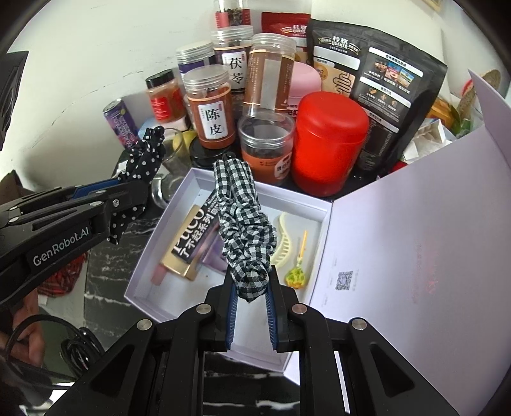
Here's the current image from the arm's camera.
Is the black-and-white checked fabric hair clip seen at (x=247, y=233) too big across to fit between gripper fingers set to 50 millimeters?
nope

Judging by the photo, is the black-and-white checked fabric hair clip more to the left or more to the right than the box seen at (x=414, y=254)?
left

